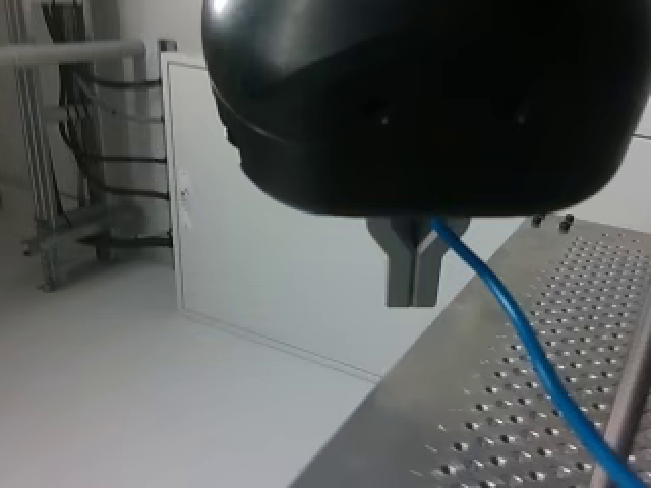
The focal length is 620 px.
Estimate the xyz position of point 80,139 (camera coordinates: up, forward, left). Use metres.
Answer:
(0.309, 1.899, 0.723)

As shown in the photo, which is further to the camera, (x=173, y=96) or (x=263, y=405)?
(x=173, y=96)

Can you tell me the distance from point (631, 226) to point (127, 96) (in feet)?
4.787

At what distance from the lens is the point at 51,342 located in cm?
161.9

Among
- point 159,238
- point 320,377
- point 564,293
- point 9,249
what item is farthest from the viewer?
point 9,249

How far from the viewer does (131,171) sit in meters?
1.989

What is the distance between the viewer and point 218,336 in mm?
1662

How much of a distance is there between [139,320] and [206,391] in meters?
0.394

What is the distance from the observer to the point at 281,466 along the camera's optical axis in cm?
121.3

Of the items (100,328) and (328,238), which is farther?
(100,328)

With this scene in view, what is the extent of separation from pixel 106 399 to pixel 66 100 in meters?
0.899

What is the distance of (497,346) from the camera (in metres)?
0.421

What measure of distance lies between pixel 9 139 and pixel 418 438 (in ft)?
7.725

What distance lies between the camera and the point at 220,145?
4.960 feet

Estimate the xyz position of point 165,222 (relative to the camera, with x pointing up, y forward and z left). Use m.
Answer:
(0.067, 1.998, 0.503)

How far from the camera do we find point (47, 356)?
1.559m

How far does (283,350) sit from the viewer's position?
5.271 ft
